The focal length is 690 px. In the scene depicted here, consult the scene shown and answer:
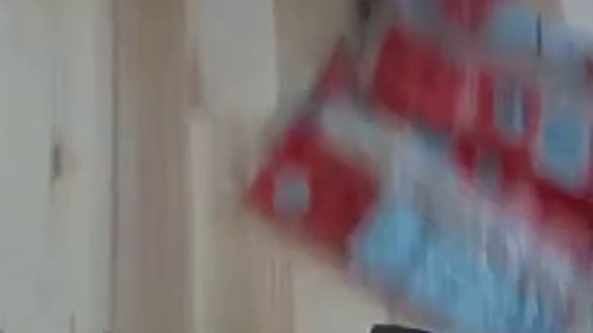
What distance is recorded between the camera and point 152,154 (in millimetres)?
340

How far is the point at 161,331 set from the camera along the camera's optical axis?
11.73 inches

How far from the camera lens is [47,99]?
33.3 cm

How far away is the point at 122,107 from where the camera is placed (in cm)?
34.6

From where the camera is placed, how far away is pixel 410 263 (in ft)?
1.158

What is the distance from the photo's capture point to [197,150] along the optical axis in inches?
13.79

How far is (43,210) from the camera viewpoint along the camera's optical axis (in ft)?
1.000

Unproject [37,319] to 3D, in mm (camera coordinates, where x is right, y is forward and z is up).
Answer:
(-111, 280, -65)

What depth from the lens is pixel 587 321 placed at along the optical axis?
380 mm

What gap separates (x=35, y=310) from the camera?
0.282m

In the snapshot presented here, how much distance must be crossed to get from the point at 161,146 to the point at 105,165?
0.031 meters

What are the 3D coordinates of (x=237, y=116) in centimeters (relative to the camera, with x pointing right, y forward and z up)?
(-3.2, 36.9, 2.6)

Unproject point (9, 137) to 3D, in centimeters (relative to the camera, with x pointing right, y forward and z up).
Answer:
(-13.7, 31.5, 1.5)
